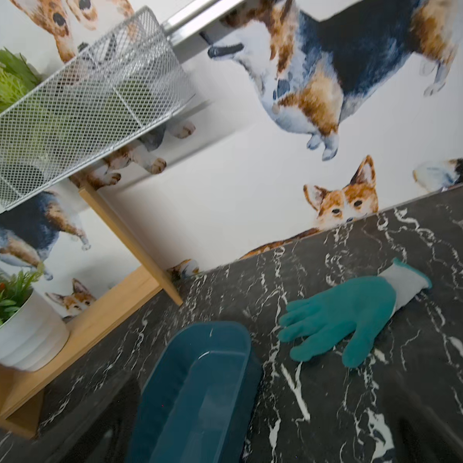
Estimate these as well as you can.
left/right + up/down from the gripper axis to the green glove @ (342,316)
Right by 11.6 centimetres, then down by 18.3 centimetres.
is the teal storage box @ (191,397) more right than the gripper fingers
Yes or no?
No.
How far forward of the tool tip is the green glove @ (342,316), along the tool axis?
22.8 centimetres.
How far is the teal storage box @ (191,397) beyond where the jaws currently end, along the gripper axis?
19.9 centimetres.
